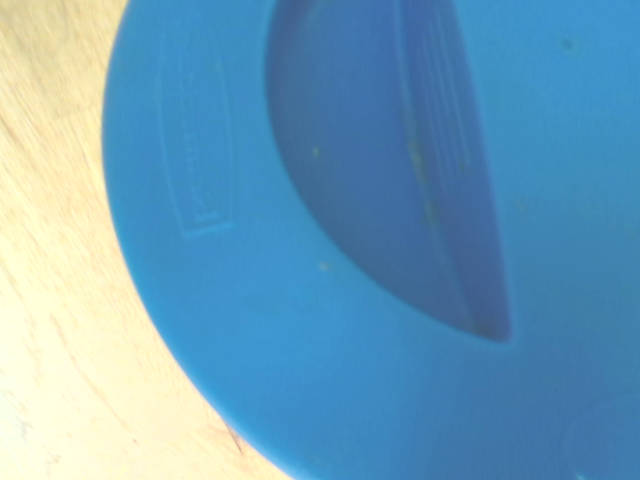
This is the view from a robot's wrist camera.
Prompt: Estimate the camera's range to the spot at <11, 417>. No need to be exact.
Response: Approximately 16 inches.

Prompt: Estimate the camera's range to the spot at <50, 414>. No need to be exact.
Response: Approximately 16 inches.

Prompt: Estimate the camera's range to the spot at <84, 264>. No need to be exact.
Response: Approximately 14 inches.

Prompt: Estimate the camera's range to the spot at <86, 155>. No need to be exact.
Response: Approximately 12 inches.

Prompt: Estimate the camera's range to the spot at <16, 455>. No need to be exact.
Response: Approximately 17 inches.

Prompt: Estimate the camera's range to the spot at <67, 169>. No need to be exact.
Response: Approximately 12 inches.

